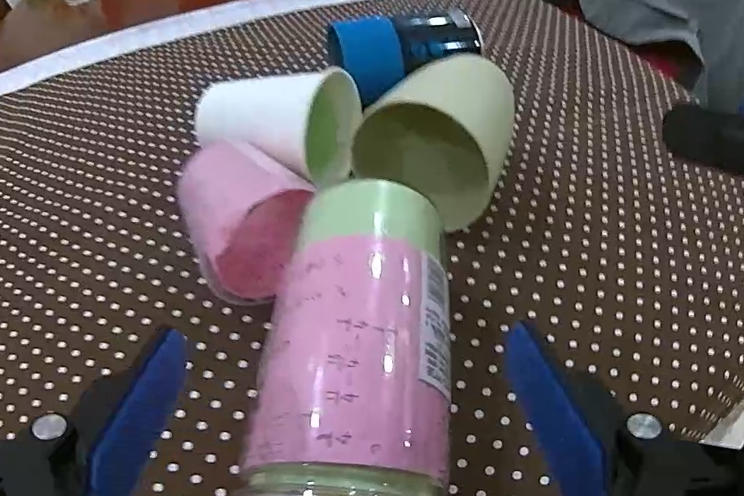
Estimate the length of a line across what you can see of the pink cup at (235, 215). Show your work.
True size ~ 6.9 cm
Edges: (211, 286), (258, 151)
Apparent size = sqrt((258 - 211)**2 + (286 - 151)**2) = 143 px
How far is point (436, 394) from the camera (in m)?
0.139
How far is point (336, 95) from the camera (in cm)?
28.2
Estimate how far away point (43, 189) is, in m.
0.312
